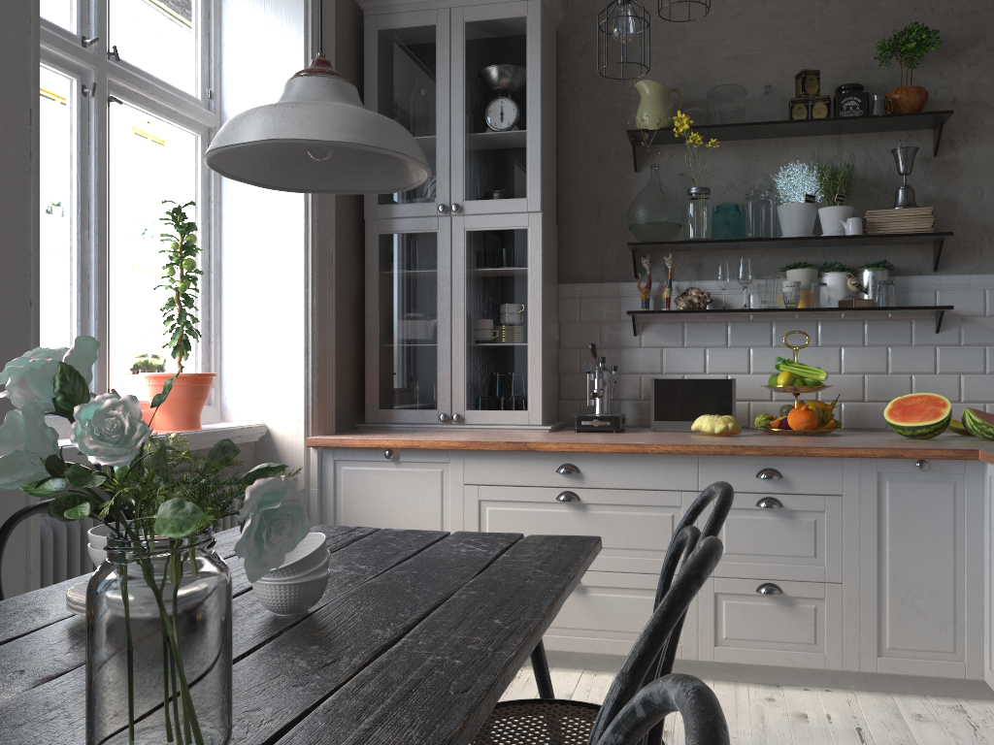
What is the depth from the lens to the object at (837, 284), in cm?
369.8
